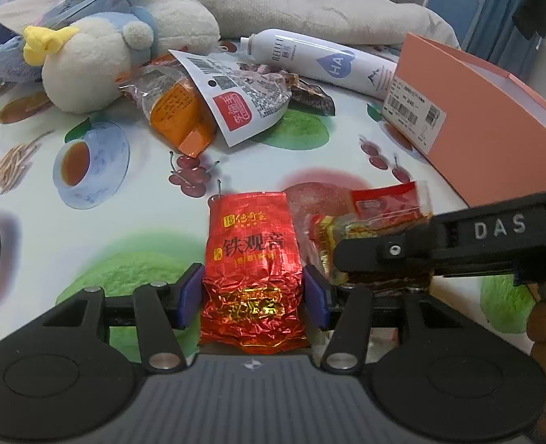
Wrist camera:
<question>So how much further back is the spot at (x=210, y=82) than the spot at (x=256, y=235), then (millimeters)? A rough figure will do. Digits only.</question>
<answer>69</answer>
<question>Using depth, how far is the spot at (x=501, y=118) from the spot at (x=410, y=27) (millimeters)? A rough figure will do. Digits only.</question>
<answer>503</answer>
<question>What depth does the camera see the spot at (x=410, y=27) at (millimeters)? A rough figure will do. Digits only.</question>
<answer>537</answer>
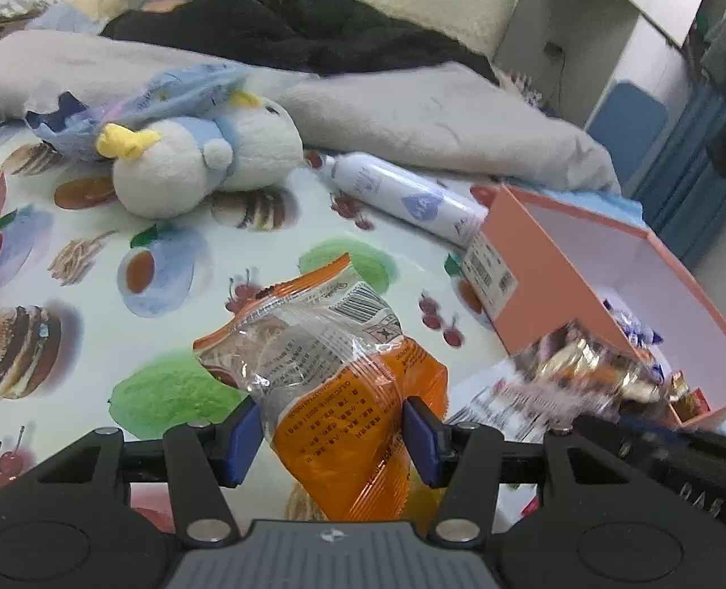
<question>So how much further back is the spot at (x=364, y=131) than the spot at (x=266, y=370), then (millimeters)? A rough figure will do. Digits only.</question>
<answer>441</answer>
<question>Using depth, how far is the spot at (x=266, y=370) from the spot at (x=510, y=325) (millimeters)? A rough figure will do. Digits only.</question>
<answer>324</answer>
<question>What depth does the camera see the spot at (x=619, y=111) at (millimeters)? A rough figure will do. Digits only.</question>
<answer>1591</answer>
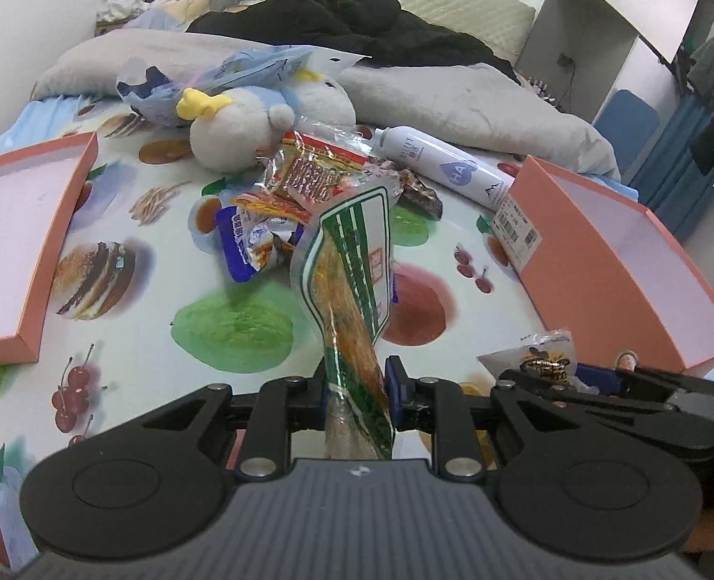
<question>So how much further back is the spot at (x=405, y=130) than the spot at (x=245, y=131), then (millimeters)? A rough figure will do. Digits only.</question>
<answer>139</answer>
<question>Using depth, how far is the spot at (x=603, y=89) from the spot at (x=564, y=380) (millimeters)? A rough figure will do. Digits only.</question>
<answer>2146</answer>
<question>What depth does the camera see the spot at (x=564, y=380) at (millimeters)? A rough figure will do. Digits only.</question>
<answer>184</answer>
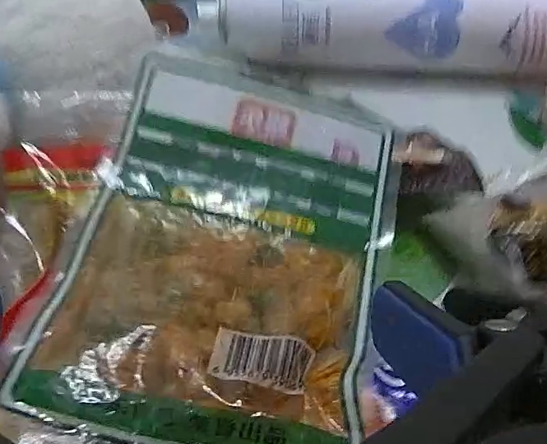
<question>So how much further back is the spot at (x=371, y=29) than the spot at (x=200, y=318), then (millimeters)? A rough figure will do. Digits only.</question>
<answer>159</answer>
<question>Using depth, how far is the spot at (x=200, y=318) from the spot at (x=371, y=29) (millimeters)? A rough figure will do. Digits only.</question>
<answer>222</answer>
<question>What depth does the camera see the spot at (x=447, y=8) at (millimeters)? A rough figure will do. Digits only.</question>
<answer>326</answer>
